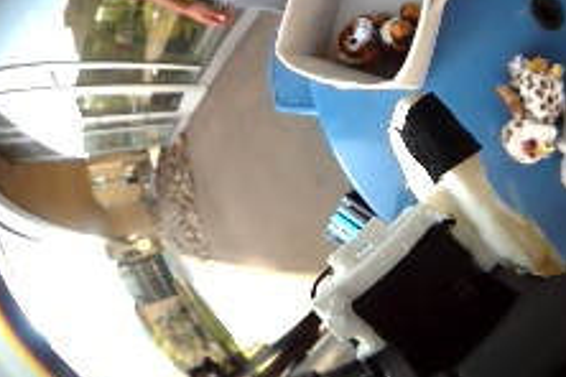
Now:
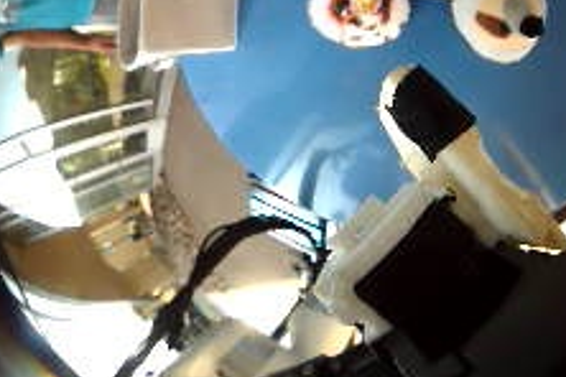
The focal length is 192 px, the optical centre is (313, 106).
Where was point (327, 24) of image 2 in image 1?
[515, 148]
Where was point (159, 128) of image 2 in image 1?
[196, 94]
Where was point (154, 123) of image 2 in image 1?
[193, 88]
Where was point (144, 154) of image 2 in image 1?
[172, 113]
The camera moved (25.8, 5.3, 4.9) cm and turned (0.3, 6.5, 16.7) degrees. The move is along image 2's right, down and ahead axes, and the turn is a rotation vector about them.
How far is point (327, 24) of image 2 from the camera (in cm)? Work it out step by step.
In image 1: (515, 148)
Lens distortion: too large to triangulate
Depth ~ 16.1 cm
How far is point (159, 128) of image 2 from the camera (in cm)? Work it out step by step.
In image 1: (196, 94)
Lens distortion: too large to triangulate
Depth ~ 232.3 cm
